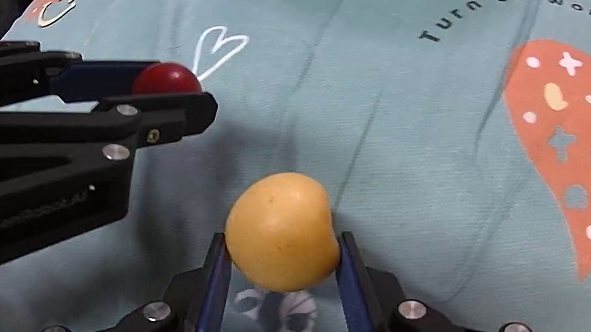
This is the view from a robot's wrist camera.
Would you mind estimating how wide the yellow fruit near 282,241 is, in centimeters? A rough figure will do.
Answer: 3 cm.
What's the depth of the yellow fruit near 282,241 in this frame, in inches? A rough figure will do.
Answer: 4 in.
